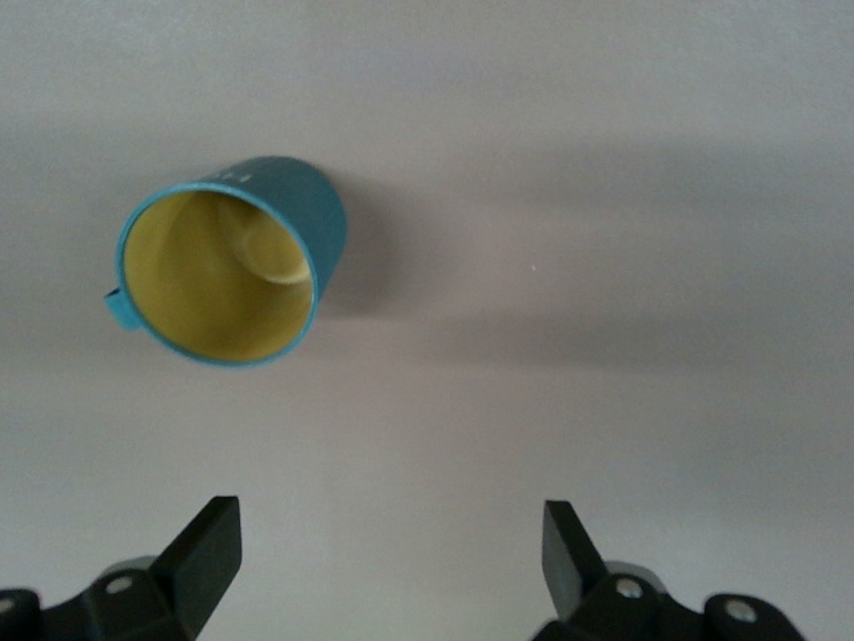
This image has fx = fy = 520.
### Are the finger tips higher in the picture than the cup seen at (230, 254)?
no

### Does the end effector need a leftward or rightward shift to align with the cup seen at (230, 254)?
left

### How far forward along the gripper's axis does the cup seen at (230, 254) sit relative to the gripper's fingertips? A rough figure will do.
15 centimeters

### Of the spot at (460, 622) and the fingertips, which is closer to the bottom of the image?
the spot at (460, 622)

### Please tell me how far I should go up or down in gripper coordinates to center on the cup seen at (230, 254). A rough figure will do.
up: 8 centimeters

